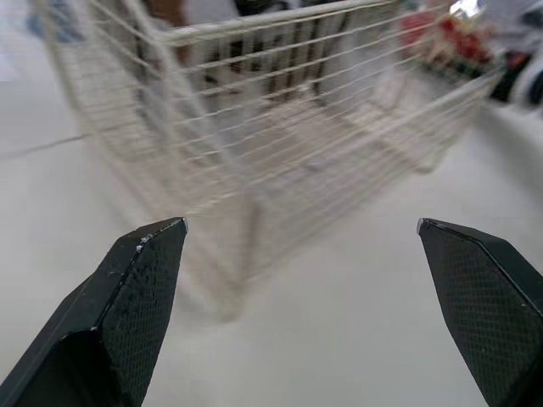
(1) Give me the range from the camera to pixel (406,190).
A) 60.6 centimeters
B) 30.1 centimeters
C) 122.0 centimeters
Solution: B
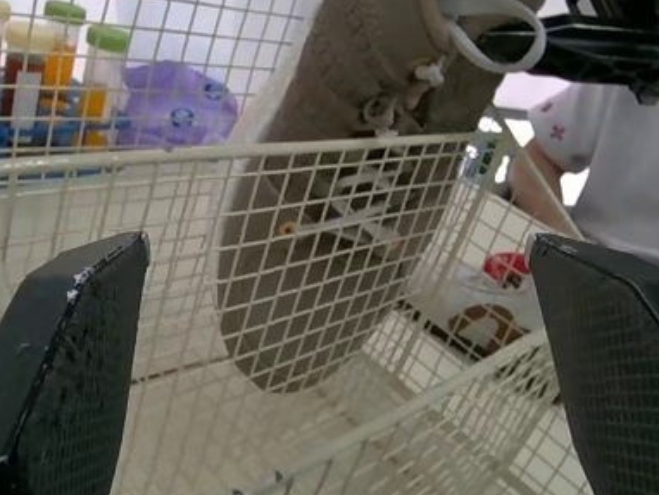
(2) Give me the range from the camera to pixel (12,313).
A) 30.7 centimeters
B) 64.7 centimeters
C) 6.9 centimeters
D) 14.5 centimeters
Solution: C
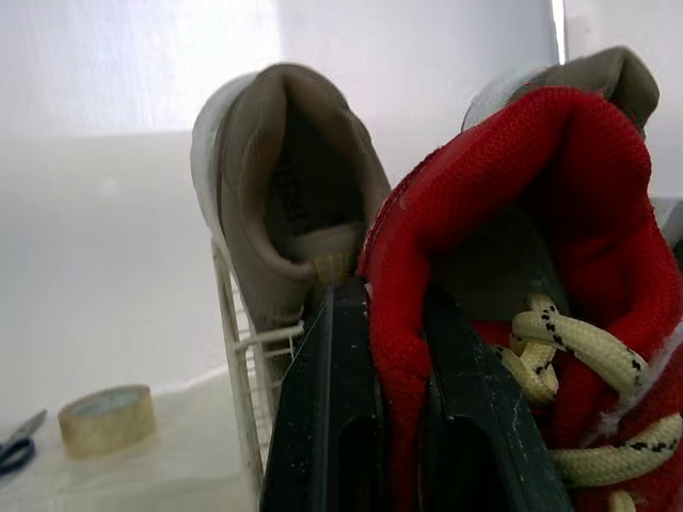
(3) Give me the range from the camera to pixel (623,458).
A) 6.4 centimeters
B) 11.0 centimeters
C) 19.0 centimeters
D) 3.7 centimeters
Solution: A
